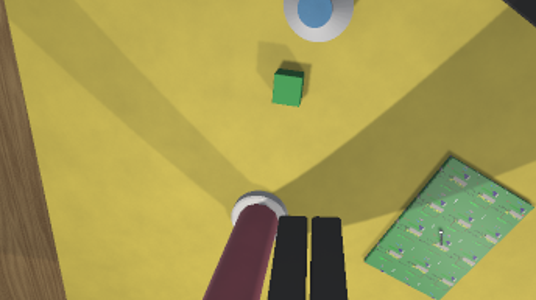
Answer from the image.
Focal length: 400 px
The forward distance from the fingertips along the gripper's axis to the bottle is 296 mm.
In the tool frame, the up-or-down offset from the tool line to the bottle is 24 mm up.
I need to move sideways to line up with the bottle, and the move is 3 mm right.
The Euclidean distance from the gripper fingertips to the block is 449 mm.
